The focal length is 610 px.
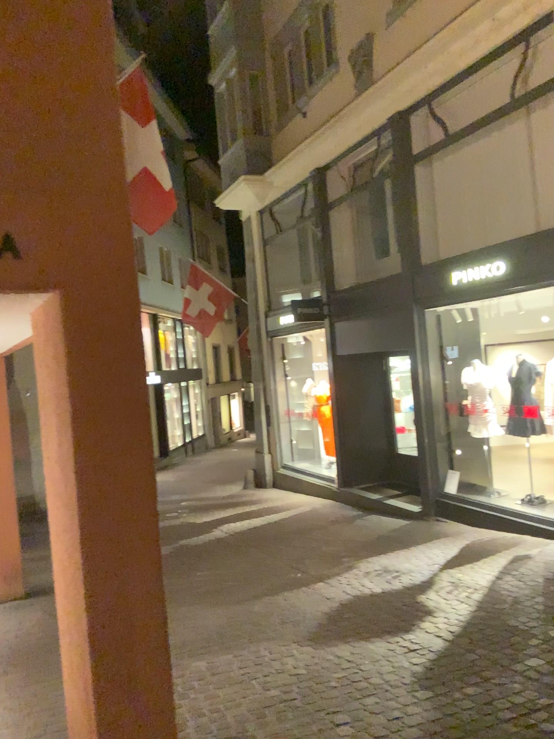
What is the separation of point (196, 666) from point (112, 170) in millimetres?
3262

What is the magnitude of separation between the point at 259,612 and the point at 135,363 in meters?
3.37

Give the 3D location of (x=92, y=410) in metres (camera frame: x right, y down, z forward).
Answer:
(-0.67, 0.18, 2.25)

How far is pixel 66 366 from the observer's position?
2.29 m

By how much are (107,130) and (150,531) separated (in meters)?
1.51

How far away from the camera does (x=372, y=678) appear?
3.63 m

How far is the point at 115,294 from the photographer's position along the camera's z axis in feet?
7.48

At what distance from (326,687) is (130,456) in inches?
85.7

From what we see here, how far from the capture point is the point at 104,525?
222 cm

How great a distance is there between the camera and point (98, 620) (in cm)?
220

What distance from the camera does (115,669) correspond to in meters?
2.23

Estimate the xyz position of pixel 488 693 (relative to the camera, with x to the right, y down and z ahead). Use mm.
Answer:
(1156, 1808, 3354)

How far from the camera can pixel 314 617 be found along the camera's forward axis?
4.73 meters

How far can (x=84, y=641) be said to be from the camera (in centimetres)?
225

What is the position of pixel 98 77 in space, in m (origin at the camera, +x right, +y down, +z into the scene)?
(-0.66, -1.06, 2.29)

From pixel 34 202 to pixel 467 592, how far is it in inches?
172

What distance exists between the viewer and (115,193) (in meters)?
2.31

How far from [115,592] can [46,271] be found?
46.4 inches
